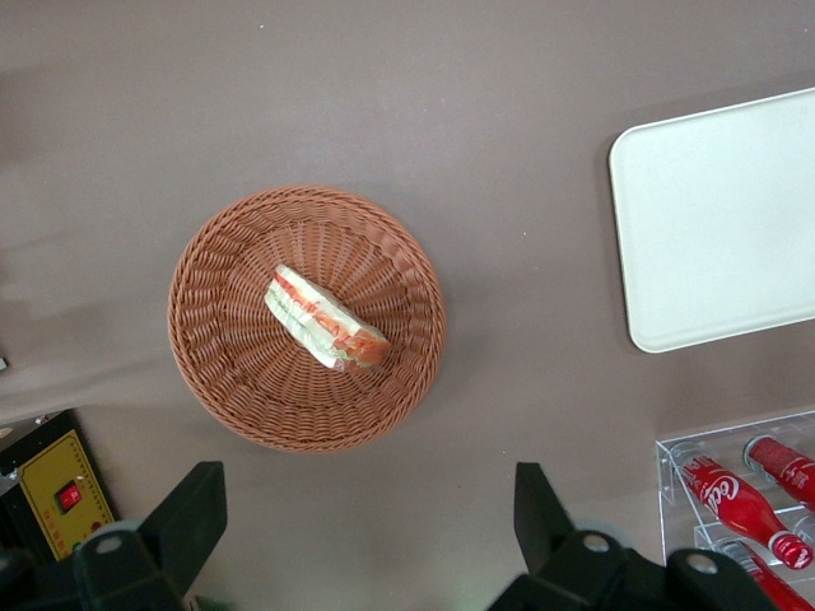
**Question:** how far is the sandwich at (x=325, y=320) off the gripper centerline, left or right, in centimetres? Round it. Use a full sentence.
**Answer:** Relative to the jaws, the side-to-side position of the sandwich at (x=325, y=320) is 7cm left.

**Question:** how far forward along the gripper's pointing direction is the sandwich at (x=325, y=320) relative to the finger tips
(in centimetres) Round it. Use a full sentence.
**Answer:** The approach-axis offset between the TCP and the sandwich at (x=325, y=320) is 31cm.

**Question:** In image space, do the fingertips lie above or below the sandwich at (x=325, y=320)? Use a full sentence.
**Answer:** In the image, the fingertips are below the sandwich at (x=325, y=320).

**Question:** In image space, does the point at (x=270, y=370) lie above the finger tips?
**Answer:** Yes.

